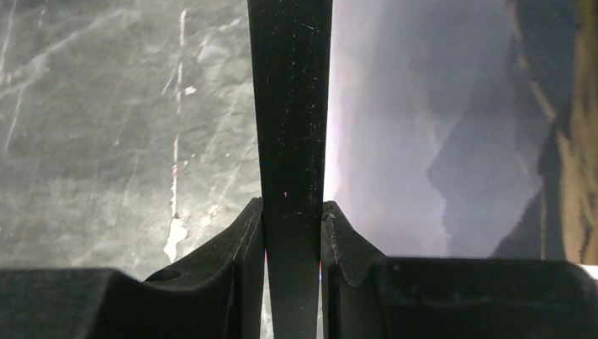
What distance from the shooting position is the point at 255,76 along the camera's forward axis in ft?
0.307

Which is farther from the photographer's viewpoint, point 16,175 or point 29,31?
point 16,175

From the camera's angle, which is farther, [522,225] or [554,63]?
[522,225]

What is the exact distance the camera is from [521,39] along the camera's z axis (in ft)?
0.945

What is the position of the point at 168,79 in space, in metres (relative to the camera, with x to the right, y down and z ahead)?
(-0.106, -0.073, 0.298)

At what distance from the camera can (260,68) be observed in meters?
0.092

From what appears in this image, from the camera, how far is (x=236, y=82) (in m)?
0.298

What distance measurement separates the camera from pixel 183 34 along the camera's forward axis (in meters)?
0.290

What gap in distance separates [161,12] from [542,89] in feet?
1.041

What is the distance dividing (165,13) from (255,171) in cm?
14.4

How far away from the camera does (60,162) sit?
0.313 metres

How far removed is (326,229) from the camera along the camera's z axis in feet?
0.357

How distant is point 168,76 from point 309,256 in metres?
0.228

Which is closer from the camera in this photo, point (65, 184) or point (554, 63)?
point (554, 63)

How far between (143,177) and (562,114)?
0.361 m

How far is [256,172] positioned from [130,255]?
0.446 feet

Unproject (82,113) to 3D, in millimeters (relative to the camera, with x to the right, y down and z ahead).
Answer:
(-179, -46, 304)

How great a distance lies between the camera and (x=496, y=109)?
0.980ft

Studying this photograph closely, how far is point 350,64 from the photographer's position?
29.3 cm

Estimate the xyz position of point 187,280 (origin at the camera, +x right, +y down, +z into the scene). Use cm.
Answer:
(-2.1, 2.1, 7.0)

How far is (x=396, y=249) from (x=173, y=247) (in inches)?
7.82
